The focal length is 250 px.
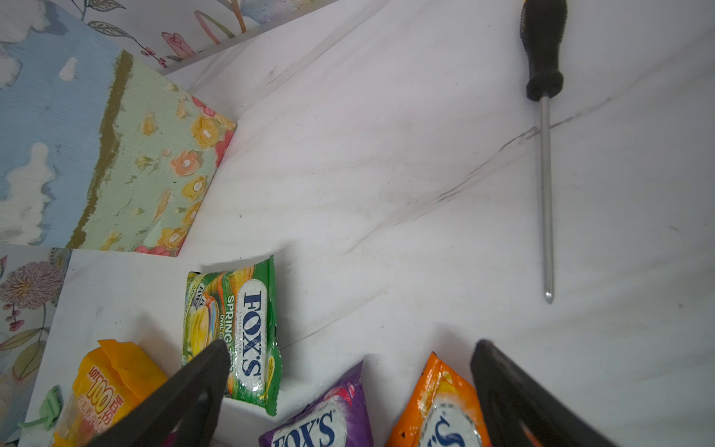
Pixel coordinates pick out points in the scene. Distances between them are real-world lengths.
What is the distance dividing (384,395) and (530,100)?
26.7cm

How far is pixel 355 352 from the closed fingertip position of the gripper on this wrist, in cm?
15.5

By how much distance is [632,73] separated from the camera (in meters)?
0.186

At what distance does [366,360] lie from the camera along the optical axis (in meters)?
0.226

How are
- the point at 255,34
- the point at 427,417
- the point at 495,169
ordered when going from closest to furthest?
the point at 427,417 < the point at 495,169 < the point at 255,34

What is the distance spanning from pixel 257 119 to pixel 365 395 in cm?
34.1

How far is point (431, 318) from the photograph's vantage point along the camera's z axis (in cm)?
21.0

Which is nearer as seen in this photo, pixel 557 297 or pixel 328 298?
pixel 557 297

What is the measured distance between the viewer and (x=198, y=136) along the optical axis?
0.331 meters

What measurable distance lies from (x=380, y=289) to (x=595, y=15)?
0.279 metres

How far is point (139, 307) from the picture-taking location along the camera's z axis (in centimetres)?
38.8

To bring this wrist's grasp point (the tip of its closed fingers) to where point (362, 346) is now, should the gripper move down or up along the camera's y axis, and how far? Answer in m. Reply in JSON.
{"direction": "down", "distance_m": 0.065}

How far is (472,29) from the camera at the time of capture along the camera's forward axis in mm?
247

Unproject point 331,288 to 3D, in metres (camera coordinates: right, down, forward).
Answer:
(-0.016, 0.073, 0.256)

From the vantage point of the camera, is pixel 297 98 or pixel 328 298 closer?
pixel 328 298

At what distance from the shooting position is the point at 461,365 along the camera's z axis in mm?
195

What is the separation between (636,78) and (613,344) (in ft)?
0.585

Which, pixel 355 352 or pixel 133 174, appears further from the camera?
pixel 133 174

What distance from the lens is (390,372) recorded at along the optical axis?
215mm

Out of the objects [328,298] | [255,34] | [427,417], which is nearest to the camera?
[427,417]

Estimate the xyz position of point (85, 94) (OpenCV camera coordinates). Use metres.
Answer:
(-0.249, -0.104, 0.237)

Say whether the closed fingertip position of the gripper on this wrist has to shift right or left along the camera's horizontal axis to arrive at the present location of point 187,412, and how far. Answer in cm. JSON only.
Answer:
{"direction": "left", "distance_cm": 4.6}

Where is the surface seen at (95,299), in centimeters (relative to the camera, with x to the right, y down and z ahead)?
(-45.3, 14.8, 45.0)

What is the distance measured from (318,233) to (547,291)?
203 millimetres

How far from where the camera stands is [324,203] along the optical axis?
28.0 centimetres

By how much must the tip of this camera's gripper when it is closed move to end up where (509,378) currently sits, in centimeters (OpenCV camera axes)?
(4.9, -0.4, -2.1)

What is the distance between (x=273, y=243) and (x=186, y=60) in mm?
473
